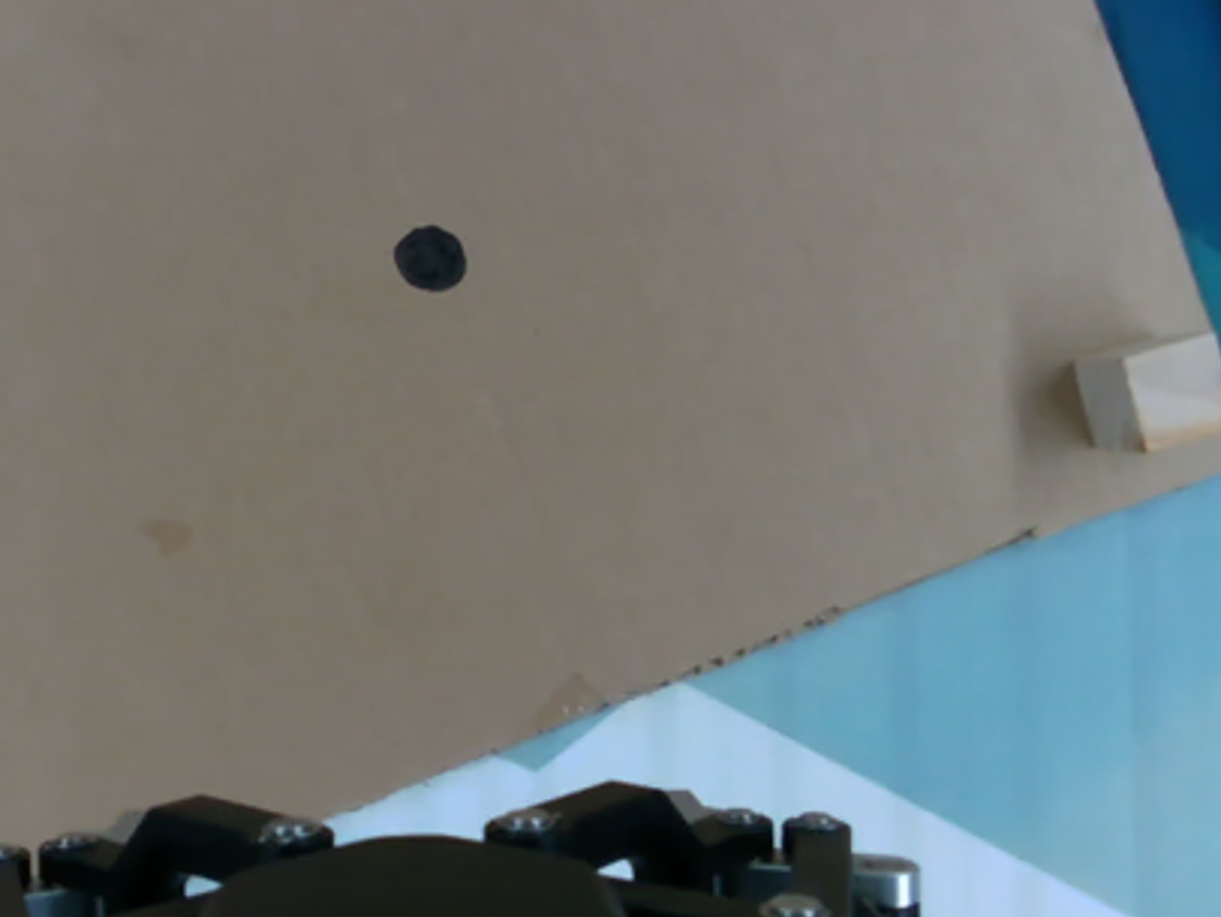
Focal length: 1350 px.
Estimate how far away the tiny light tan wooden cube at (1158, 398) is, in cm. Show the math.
Actual size ≈ 3.2 cm
Opposite edges: (1145, 345), (1170, 447)
Size in pixels = √((1170 − 1145)² + (447 − 345)²) = 105 px
Distance from the camera = focal length × actual size ÷ size in pixels = 1350 × 3.2 ÷ 105 = 41.1 cm
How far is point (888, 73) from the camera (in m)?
0.444
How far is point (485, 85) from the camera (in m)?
0.442
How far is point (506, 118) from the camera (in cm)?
44.3
